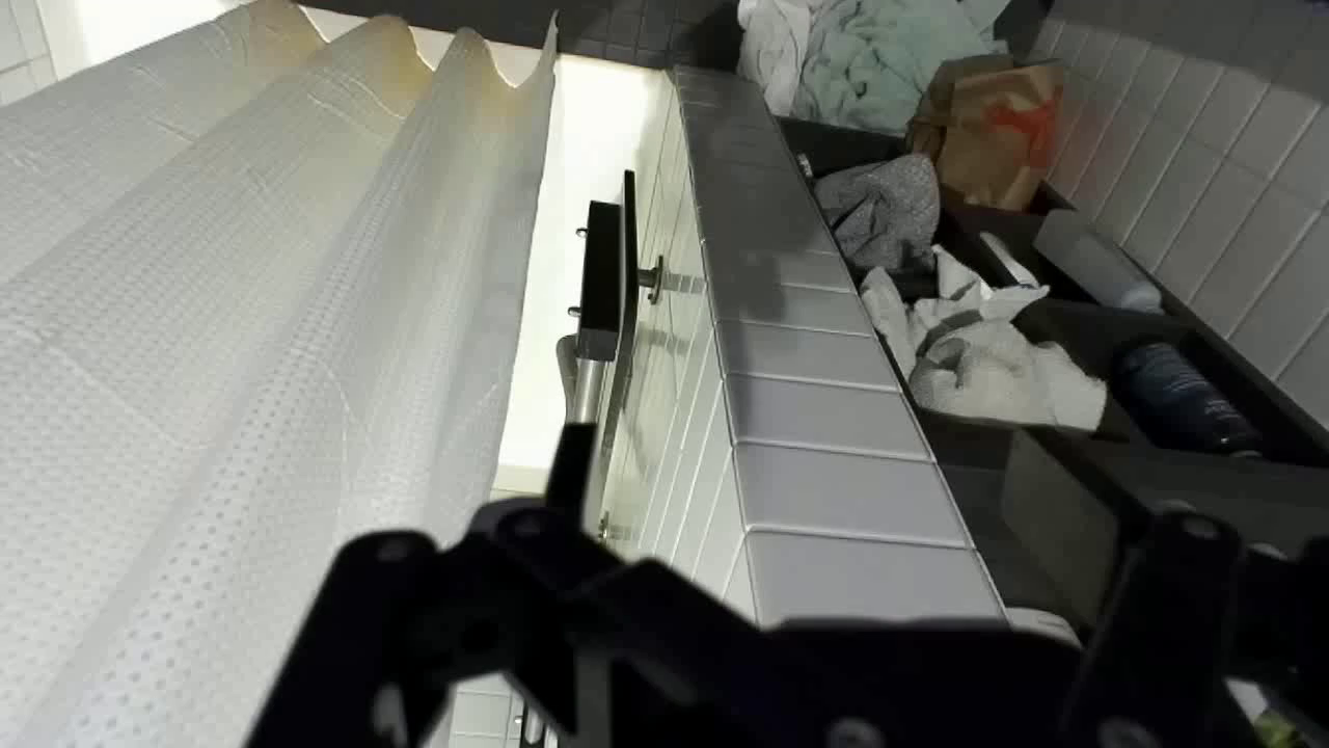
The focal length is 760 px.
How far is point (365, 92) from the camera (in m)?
0.98
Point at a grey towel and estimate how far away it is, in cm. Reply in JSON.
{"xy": [878, 198], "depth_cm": 93.9}
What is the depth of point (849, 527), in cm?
44.5
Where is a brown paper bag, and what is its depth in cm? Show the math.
Position in the image: (984, 117)
Edge pixels: (916, 117), (1051, 140)
Size in the image = √((1051 - 916)² + (140 - 117)²) = 137 px
True size ≈ 20.3 cm
Depth = focal length × true size / size in the image = 760 × 20.3 / 137 = 112.6 cm
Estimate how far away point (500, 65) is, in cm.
123.5
